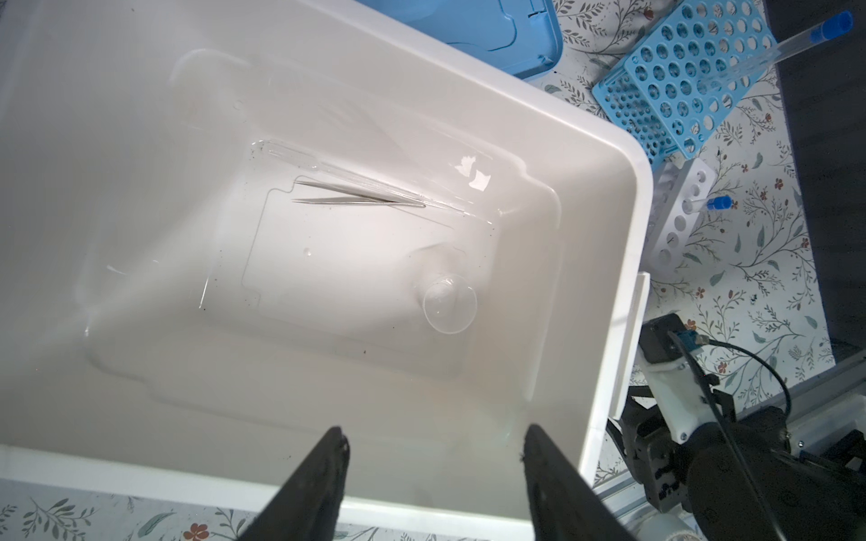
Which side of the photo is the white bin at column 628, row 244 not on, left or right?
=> left
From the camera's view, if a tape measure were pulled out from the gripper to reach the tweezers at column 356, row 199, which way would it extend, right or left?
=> left
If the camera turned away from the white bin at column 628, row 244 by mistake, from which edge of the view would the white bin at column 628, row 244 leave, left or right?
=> right
